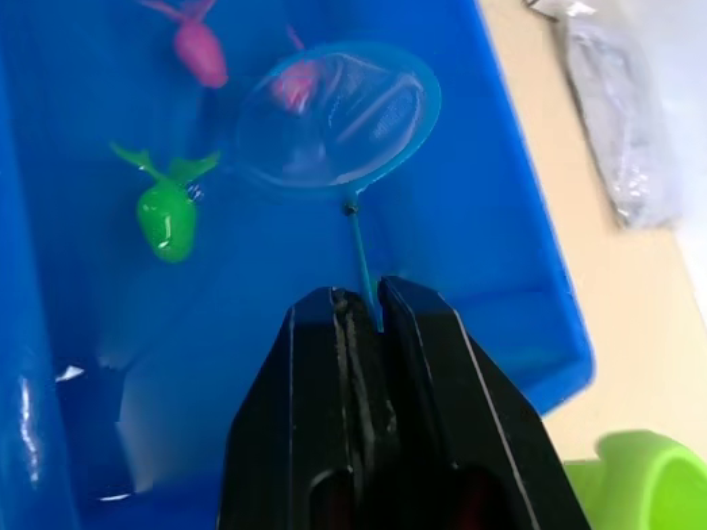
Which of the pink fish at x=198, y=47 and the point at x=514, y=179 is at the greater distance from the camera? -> The point at x=514, y=179.
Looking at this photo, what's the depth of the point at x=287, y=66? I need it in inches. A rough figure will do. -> I'd estimate 8in.
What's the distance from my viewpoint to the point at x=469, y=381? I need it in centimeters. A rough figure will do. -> Around 6cm.
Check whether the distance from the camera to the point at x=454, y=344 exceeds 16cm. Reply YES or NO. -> NO
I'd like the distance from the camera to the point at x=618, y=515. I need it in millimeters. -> The depth is 189mm.
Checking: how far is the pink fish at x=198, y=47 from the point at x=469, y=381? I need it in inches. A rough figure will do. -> About 7in, straight-line.
